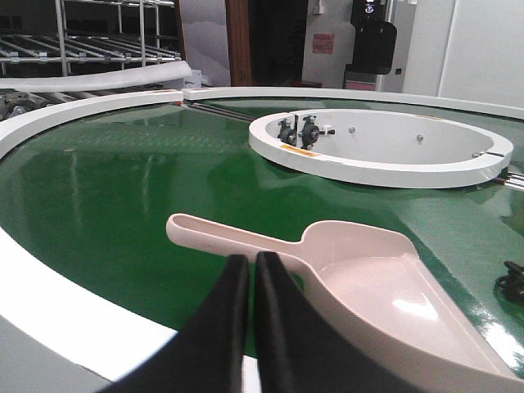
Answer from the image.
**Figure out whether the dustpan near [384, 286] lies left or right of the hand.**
Right.

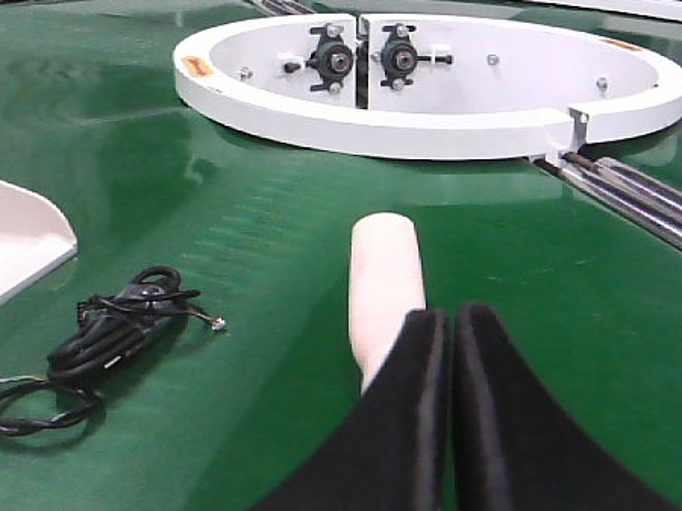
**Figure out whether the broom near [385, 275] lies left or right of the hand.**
Left.

